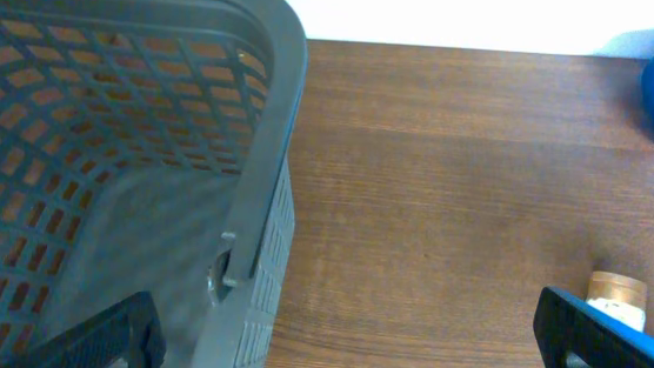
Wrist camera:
Sideways adjustment for the grey basket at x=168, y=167? Tell me briefly. About 223 mm left, I think.
find the forward offset of the grey basket from the fingertips along the approach axis
Tell me briefly. That'd be 354 mm.
